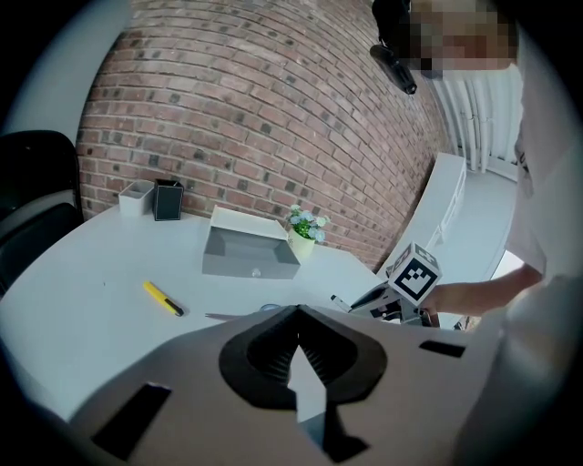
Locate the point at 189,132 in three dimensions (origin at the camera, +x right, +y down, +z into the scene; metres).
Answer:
(-0.368, -0.363, 0.346)

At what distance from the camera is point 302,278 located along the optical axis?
16.11 inches

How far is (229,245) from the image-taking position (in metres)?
0.388

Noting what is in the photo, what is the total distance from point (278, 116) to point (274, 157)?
0.549ft

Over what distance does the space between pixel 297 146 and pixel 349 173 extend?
31.4 centimetres

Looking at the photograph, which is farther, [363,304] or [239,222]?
[239,222]

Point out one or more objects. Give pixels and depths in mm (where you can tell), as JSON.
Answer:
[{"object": "white cup", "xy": [136, 197]}, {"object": "black holder", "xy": [167, 199], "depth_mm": 331}, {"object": "yellow cutter", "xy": [163, 298]}, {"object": "grey open box", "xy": [249, 250], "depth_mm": 412}]

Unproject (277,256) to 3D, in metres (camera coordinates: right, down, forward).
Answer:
(-0.054, 0.070, 0.449)

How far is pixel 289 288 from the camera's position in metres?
0.347

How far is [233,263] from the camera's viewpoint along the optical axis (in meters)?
0.280

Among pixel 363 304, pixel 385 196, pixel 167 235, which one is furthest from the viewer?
pixel 385 196

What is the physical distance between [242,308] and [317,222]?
13.66 inches

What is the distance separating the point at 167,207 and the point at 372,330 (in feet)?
1.789

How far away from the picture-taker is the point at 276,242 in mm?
461

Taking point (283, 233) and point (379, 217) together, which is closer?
point (283, 233)

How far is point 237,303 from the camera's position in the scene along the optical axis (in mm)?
242

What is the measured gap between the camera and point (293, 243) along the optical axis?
532mm

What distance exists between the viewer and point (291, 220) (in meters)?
0.505
